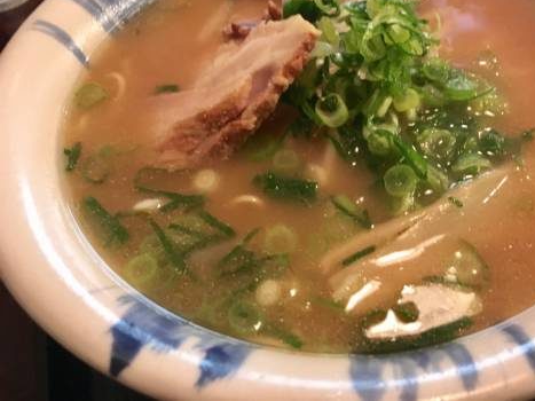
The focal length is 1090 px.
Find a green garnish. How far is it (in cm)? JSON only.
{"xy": [396, 99], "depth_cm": 33.4}
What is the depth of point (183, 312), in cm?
29.5
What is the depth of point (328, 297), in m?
0.30
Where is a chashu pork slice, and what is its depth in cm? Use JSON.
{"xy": [230, 94], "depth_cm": 33.4}
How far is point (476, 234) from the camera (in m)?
0.32
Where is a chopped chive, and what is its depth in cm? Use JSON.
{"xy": [286, 187], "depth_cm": 32.8}
